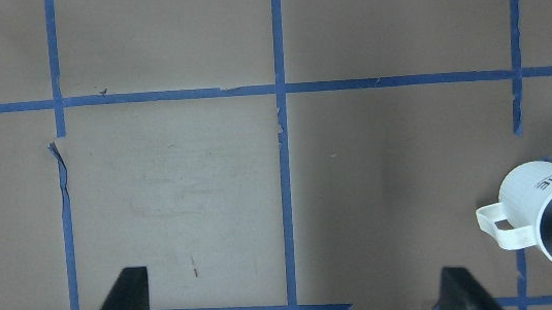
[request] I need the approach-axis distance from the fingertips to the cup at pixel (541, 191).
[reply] 26.1 centimeters
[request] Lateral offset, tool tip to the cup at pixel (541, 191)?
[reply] 24.0 centimeters right
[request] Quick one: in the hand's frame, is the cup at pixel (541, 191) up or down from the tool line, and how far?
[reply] 4.6 centimeters down
